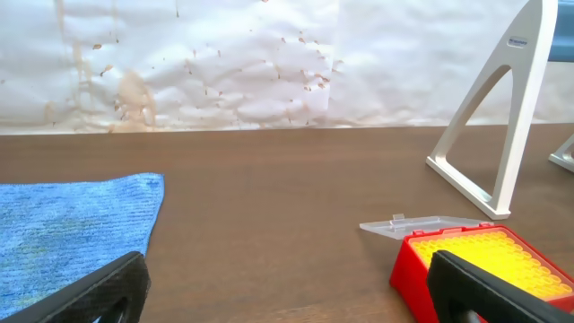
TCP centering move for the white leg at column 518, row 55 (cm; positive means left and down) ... [-28, -3]
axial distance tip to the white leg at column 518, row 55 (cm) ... 33
